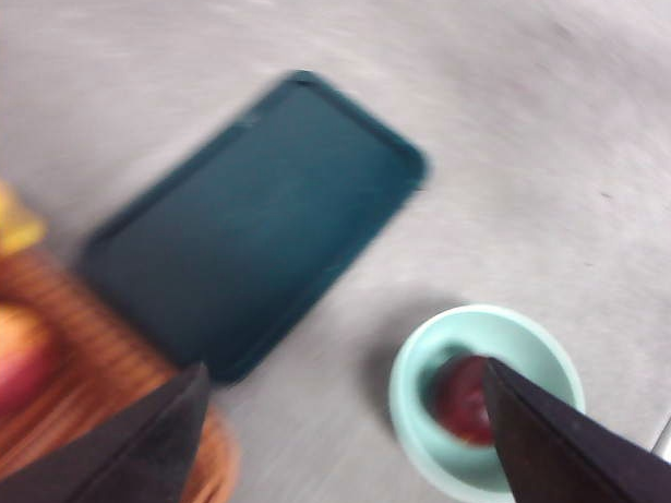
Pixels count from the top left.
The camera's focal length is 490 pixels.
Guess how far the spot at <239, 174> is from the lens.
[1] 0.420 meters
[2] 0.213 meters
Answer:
1
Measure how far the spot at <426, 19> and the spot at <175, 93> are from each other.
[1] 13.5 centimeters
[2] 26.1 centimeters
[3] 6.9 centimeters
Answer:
2
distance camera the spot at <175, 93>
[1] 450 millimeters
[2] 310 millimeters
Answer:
1
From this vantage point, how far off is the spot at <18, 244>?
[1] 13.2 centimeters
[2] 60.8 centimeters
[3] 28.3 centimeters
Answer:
3
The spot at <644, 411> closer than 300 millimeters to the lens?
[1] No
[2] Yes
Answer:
1
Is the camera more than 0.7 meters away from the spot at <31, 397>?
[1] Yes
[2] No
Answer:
2
